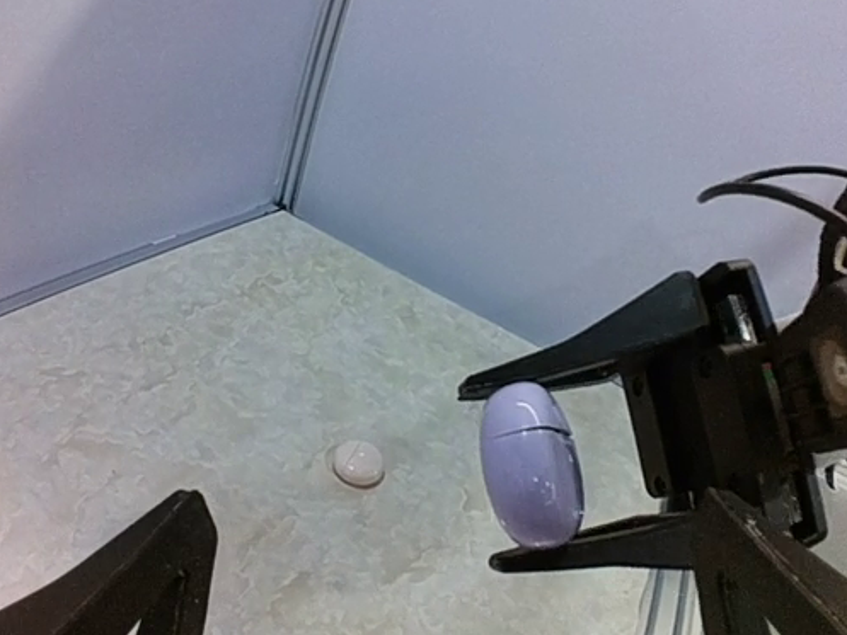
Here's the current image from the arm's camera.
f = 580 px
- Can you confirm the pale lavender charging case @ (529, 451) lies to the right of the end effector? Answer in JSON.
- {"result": true}
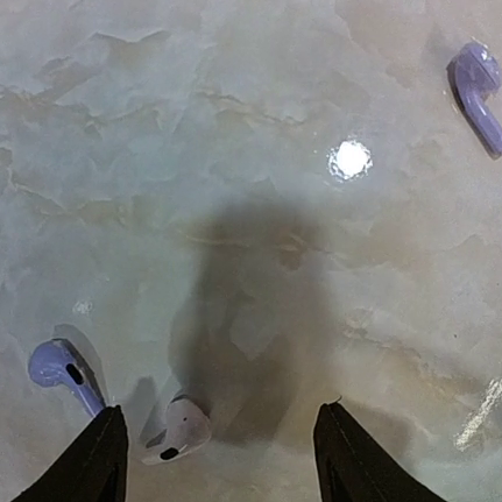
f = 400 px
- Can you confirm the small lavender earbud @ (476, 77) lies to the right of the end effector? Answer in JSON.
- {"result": true}
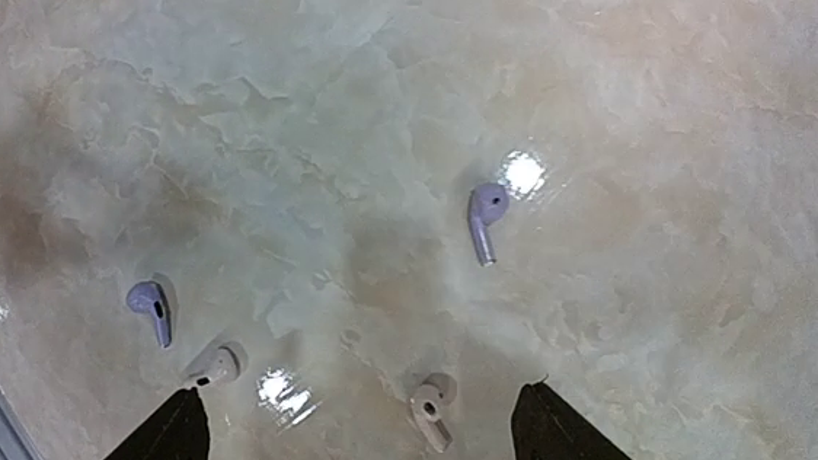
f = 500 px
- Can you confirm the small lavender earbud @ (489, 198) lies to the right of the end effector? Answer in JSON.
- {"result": true}
